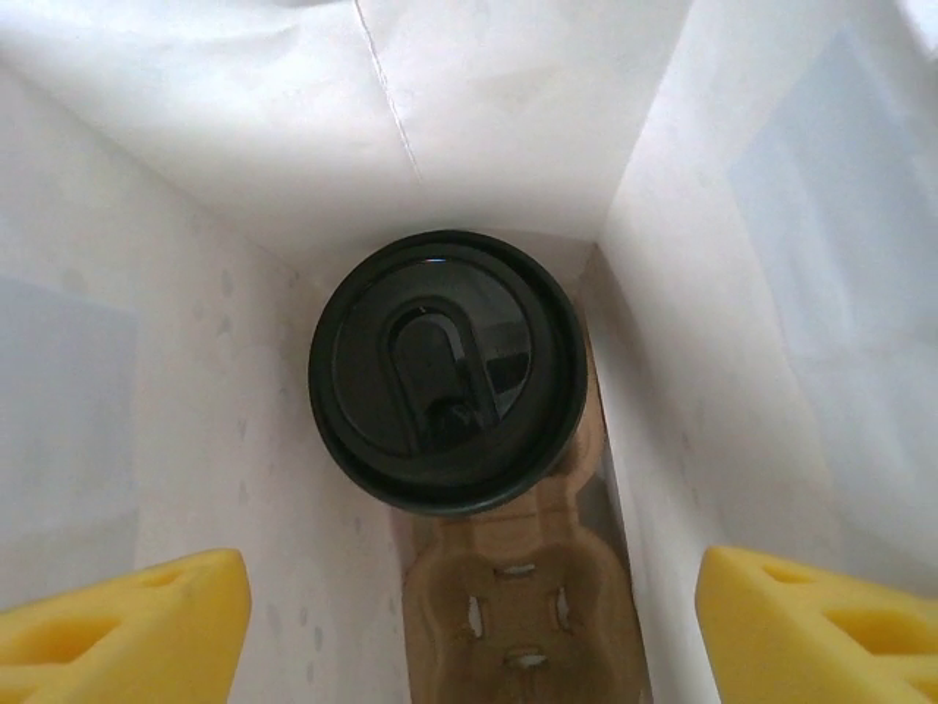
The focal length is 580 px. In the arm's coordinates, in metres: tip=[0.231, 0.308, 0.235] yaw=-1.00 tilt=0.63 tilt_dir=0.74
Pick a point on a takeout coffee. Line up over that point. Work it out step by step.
Takeout coffee: pixel (447, 367)
Going straight down, the gripper lands at: (517, 495)
Error right in the image ≈ -0.015 m
Error up in the image ≈ 0.044 m
Image right, in the arm's axes = (cos(yaw), sin(yaw)) = (cos(-1.00), sin(-1.00)) = (0.540, -0.841)
Image up, in the arm's axes = (-sin(yaw), cos(yaw)) = (0.841, 0.540)
Move = error right × image right + error up × image up = -0.015 × (0.540, -0.841) + 0.044 × (0.841, 0.540) = (0.029, 0.036) m
Goal = tip + move = (0.231, 0.308) + (0.029, 0.036) = (0.260, 0.344) m
Distance to move = √(0.029² + 0.036²) = 0.046 m
Lined up before the move (within 0.02 m)? 0.046 ≥ 0.02, so no
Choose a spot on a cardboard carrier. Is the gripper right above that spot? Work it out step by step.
Cardboard carrier: pixel (506, 609)
Going straight down, the gripper lands at: (517, 495)
Error right in the image ≈ -0.008 m
Error up in the image ≈ -0.060 m
Image right, in the arm's axes = (cos(yaw), sin(yaw)) = (cos(-1.00), sin(-1.00)) = (0.540, -0.841)
Image up, in the arm's axes = (-sin(yaw), cos(yaw)) = (0.841, 0.540)
Move = error right × image right + error up × image up = -0.008 × (0.540, -0.841) + (-0.060) × (0.841, 0.540) = (-0.055, -0.026) m
Goal = tip + move = (0.231, 0.308) + (-0.055, -0.026) = (0.176, 0.282) m
Distance to move = √((-0.055)² + (-0.026)²) = 0.061 m
Lined up (within 0.02 m)? 0.061 ≥ 0.02, so no
